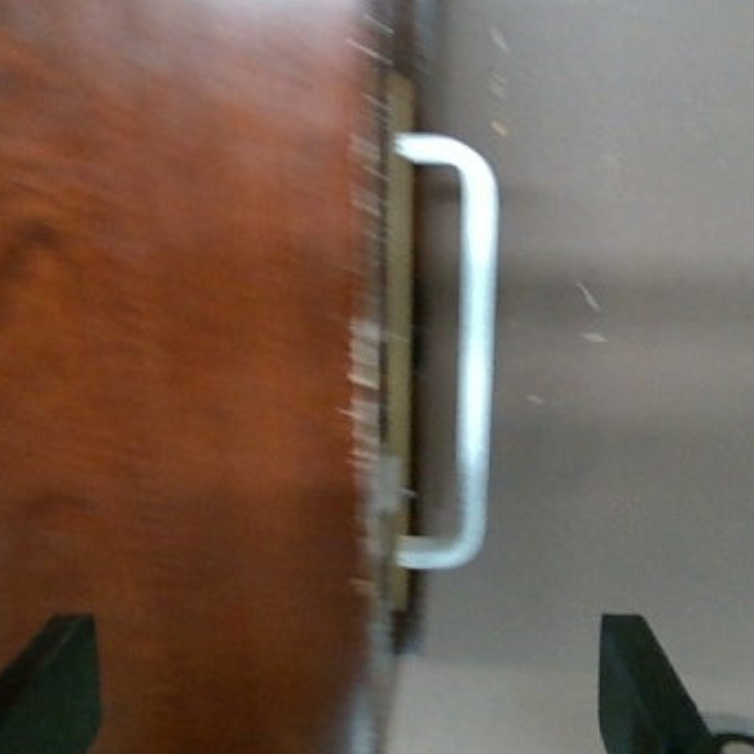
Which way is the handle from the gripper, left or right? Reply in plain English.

In this image, the handle sits on the gripper's right.

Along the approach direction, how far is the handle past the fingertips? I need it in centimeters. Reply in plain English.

Moving straight along its axis, the tool tip reaches the level of the handle after 18.5 cm.

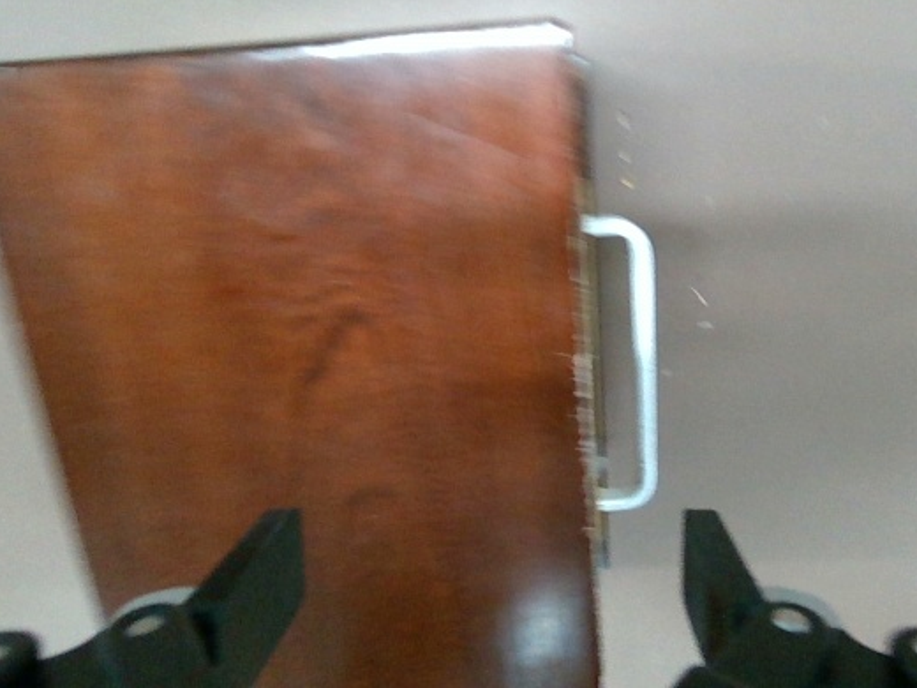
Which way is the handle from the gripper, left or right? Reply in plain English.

In this image, the handle sits on the gripper's right.

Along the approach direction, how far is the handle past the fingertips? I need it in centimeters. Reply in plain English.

Moving straight along its axis, the tool tip reaches the level of the handle after 22.6 cm.

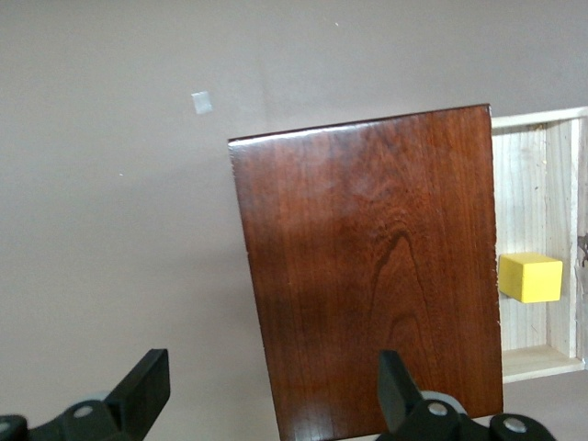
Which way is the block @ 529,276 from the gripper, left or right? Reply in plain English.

In this image, the block @ 529,276 sits on the gripper's right.

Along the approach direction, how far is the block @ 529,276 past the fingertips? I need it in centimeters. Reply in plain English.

Moving straight along its axis, the tool tip reaches the level of the block @ 529,276 after 25.3 cm.

